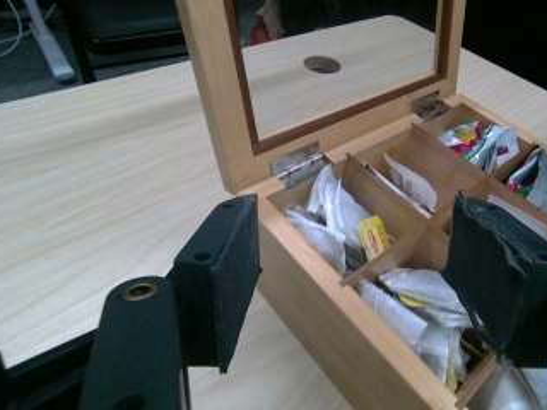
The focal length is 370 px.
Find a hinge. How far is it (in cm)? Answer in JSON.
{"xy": [298, 166], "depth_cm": 23.3}
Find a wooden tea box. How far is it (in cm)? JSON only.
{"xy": [335, 96], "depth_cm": 24.9}
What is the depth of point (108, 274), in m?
0.245
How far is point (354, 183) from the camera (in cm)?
24.7
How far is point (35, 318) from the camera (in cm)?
21.9
